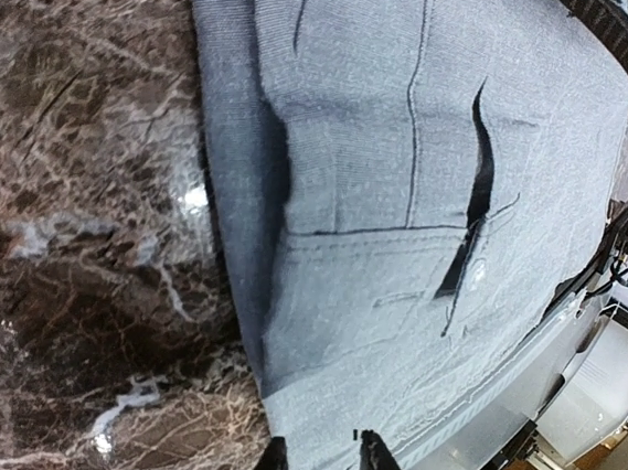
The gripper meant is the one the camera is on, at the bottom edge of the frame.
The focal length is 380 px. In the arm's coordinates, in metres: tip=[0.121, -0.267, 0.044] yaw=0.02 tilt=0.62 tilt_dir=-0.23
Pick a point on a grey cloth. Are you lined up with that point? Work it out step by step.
Grey cloth: pixel (374, 71)
Spot straight below the gripper: (282, 395)
Gap right in the image ≈ 0.031 m
Gap up in the image ≈ 0.087 m
Image right, in the arm's axes = (cos(yaw), sin(yaw)) = (cos(0.02), sin(0.02)) = (1.000, 0.020)
Image up, in the arm's axes = (-sin(yaw), cos(yaw)) = (-0.020, 1.000)
Move = gap right · image right + gap up · image up = 0.031 · (1.000, 0.020) + 0.087 · (-0.020, 1.000) = (0.029, 0.088) m
Goal = tip + move = (0.121, -0.267) + (0.029, 0.088) = (0.150, -0.179) m
Distance to move = √(0.029² + 0.088²) = 0.093 m
Lined up (within 0.02 m)? 0.093 ≥ 0.02, so no
